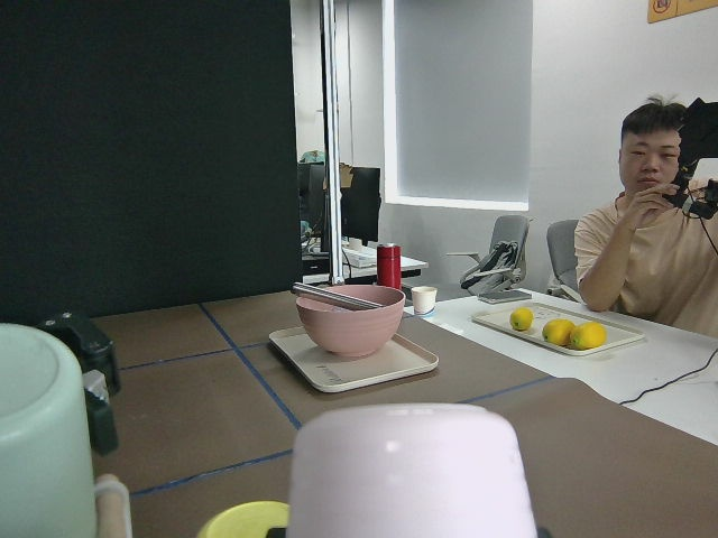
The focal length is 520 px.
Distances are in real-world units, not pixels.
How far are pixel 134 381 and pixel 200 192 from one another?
2.004 ft

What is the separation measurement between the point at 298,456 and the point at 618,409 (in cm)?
69.2

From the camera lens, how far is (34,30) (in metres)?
1.111

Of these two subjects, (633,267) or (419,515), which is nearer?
(419,515)

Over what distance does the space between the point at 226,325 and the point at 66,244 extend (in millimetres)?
432

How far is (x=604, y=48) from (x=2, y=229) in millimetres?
2808

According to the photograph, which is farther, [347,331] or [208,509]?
[347,331]

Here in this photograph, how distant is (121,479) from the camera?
568mm

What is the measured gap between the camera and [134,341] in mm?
1041

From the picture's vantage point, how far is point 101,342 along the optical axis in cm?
34.3

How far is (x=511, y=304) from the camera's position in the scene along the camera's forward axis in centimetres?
159.8

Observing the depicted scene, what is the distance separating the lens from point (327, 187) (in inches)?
56.61

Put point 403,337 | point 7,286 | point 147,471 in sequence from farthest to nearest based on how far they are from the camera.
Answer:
point 7,286
point 403,337
point 147,471

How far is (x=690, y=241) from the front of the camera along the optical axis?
142.2cm

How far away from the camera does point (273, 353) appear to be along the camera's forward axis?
0.944 m

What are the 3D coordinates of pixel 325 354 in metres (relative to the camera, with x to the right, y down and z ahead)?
(-0.062, 0.156, 0.924)

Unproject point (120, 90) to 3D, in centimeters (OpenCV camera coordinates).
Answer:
(-55.7, -41.2, 120.3)

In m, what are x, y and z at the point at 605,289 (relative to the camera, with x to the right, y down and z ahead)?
(0.704, 0.065, 1.491)

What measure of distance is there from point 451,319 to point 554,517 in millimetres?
986

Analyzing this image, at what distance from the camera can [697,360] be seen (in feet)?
3.636

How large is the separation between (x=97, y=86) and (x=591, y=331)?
49.27 inches

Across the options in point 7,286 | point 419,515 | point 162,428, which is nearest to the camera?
point 419,515

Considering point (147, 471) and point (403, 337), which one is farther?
point (403, 337)
